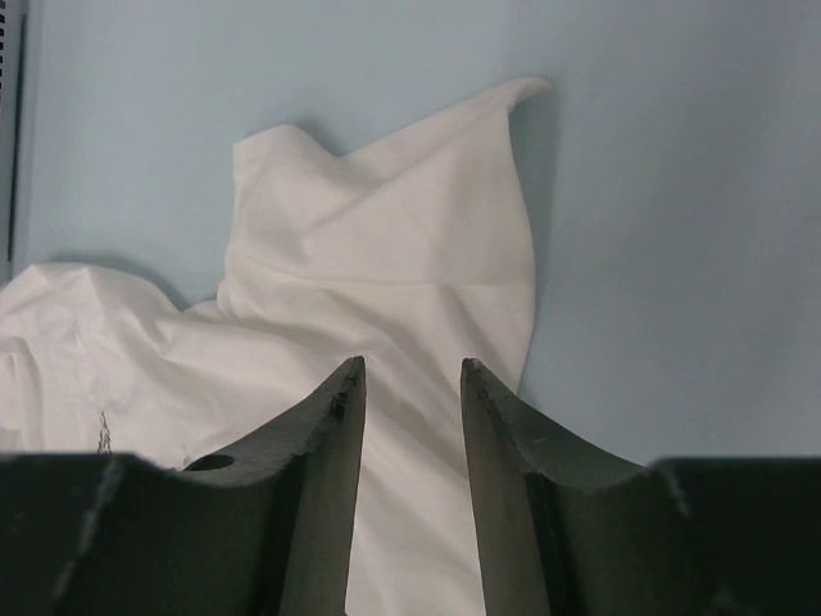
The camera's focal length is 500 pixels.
How far are the pincers' tips from the white cloth at (386, 253)? Reply in plain English.
0.079 meters, roughly.
